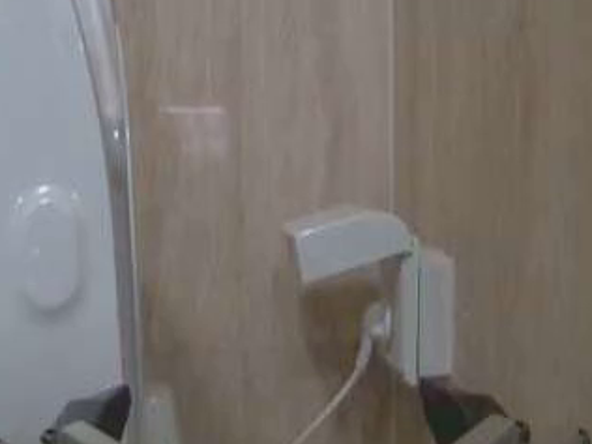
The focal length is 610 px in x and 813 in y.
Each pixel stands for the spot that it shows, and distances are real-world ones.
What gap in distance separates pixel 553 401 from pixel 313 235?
229 mm

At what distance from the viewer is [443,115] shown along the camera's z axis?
0.691 meters

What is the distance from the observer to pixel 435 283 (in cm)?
58.4

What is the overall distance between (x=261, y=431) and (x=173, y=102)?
0.964ft

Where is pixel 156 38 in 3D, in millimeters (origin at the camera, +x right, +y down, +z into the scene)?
(-158, -155, 675)

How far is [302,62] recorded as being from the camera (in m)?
0.708

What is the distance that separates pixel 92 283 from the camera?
0.270 metres

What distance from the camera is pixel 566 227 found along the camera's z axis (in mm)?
488

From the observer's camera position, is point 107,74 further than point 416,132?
No

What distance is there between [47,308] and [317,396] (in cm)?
46.4

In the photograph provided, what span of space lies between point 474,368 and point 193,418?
0.300 metres

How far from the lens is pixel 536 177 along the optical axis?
1.723 ft

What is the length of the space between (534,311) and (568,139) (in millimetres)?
113

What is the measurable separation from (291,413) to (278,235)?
0.495ft

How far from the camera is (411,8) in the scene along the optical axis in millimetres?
738

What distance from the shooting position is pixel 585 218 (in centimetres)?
46.9

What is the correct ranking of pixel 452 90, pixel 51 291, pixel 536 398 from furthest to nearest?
pixel 452 90, pixel 536 398, pixel 51 291

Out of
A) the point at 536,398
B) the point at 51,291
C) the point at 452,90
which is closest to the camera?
the point at 51,291

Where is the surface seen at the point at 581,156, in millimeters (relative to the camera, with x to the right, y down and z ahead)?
(214, -37, 471)

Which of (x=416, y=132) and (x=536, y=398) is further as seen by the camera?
(x=416, y=132)

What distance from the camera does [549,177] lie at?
509 millimetres

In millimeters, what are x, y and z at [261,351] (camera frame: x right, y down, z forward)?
(-40, 108, 683)
